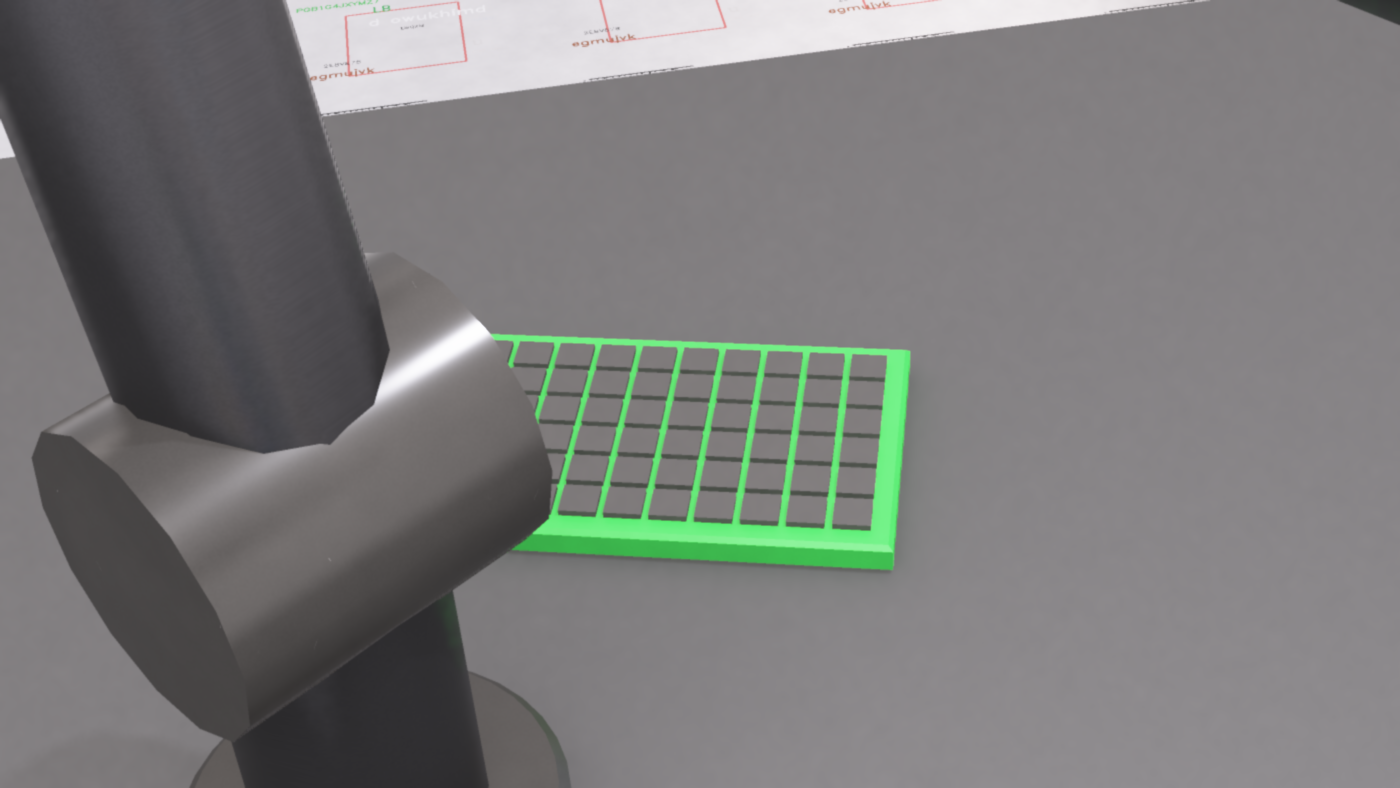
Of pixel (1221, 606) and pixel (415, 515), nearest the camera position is pixel (415, 515).
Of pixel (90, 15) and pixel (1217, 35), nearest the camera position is pixel (90, 15).
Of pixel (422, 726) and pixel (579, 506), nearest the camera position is pixel (422, 726).
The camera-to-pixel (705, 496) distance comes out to 863 mm.
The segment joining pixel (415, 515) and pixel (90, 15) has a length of 170 mm.
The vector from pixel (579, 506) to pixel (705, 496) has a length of 53 mm.
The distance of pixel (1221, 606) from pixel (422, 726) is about 337 mm.
